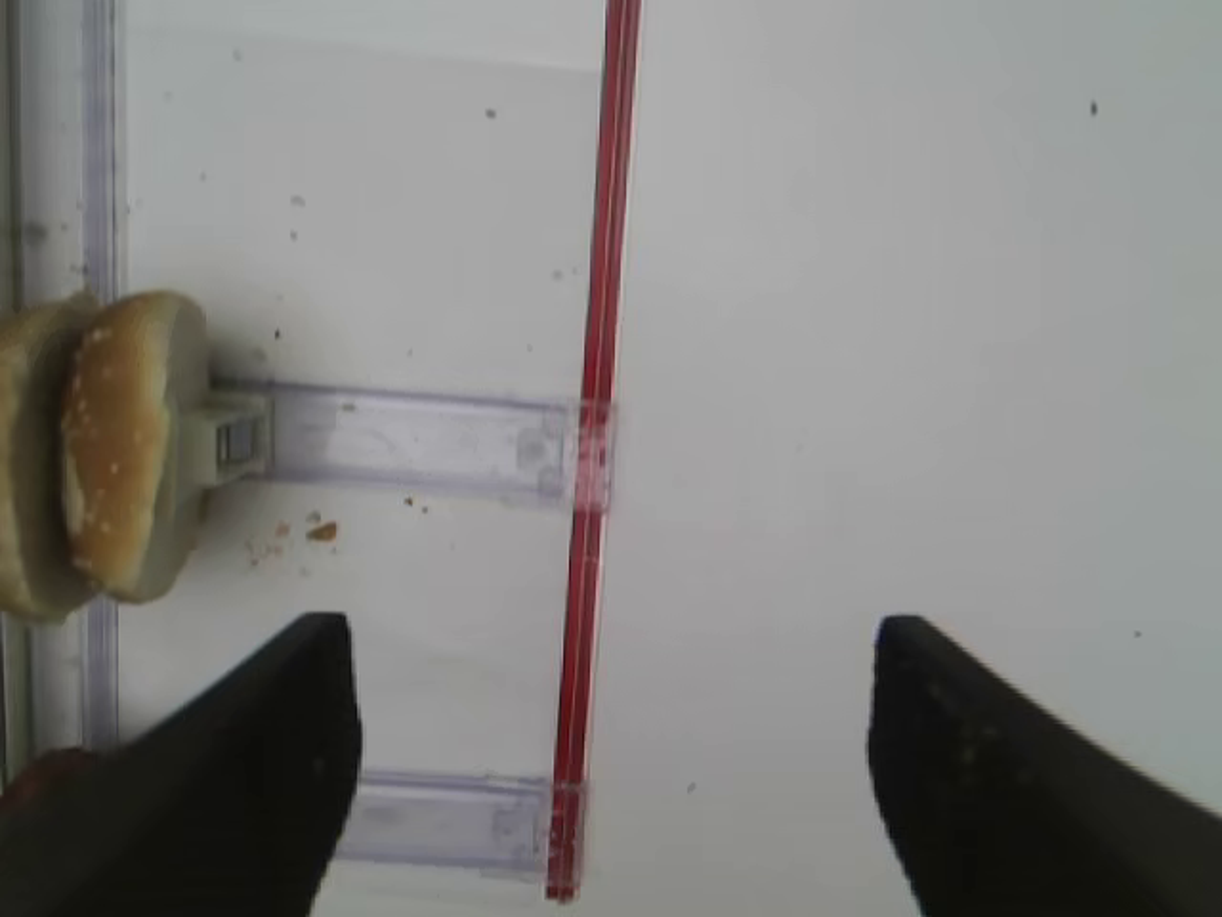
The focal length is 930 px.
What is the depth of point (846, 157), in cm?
30.5
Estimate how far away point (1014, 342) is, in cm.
31.5
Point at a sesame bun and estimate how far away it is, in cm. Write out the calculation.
Pixel: (44, 587)
Edge pixels: (48, 304), (48, 619)
Size in the image = 619 - 304 = 315 px
Actual size ≈ 8.2 cm
Depth = focal length × actual size / size in the image = 930 × 8.2 / 315 = 24.2 cm
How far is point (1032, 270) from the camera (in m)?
0.311
